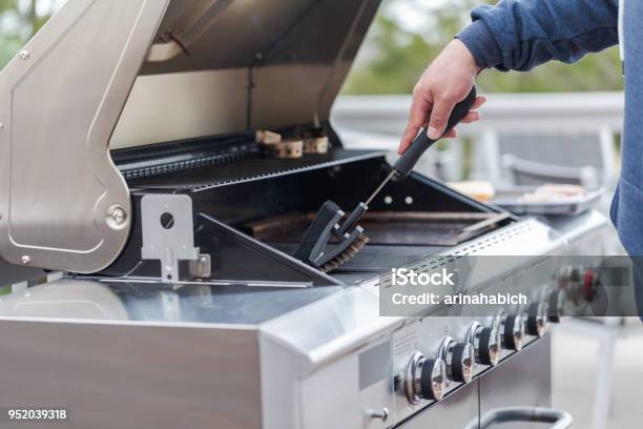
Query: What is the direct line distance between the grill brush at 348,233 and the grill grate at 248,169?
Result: approximately 0.9 feet
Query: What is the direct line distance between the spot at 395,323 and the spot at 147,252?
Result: approximately 1.4 feet
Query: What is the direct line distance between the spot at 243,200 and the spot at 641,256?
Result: approximately 2.5 feet
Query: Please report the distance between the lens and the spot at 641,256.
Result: approximately 8.5 feet
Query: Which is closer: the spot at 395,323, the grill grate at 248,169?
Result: the spot at 395,323
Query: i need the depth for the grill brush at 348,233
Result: approximately 8.8 feet
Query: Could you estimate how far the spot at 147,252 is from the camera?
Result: approximately 8.5 feet
